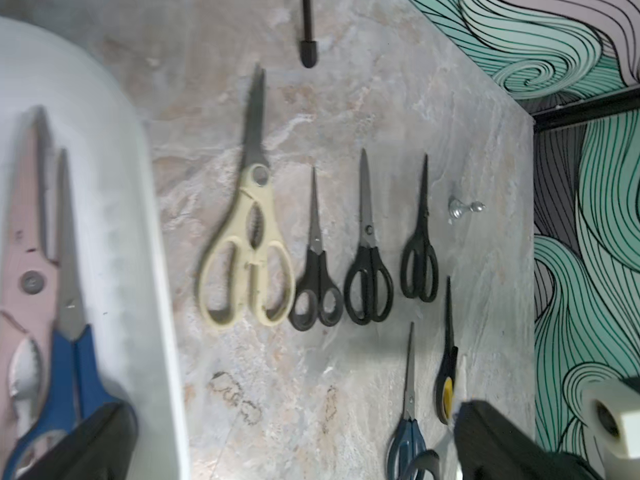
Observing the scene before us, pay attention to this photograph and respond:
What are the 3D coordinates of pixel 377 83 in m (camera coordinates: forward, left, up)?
(0.405, -0.067, 0.174)

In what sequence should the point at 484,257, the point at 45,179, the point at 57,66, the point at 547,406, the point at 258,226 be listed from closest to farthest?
1. the point at 57,66
2. the point at 45,179
3. the point at 258,226
4. the point at 484,257
5. the point at 547,406

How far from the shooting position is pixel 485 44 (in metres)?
0.56

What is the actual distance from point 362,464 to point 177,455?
23.1cm

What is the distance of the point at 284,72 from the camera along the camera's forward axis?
0.32m

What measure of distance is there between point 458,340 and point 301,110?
0.36 m

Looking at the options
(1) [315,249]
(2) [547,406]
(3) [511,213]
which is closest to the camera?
(1) [315,249]

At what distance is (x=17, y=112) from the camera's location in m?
0.17

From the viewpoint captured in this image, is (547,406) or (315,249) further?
(547,406)

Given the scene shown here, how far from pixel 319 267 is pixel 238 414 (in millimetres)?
132

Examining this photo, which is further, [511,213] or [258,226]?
[511,213]

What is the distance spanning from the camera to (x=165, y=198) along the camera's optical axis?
0.793 feet

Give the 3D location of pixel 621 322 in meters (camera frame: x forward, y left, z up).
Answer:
(0.676, -0.542, -0.137)

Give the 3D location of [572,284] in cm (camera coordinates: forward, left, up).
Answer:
(72.1, -49.1, -7.9)

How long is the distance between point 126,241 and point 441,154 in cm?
42.2

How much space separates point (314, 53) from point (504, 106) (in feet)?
1.52

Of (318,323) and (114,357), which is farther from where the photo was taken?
(318,323)

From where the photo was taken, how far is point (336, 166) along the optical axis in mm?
357

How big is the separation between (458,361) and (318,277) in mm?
277

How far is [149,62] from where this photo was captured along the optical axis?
238mm

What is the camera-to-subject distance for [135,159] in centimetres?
16.7

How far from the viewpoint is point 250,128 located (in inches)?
10.75

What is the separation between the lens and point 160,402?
7.54 inches
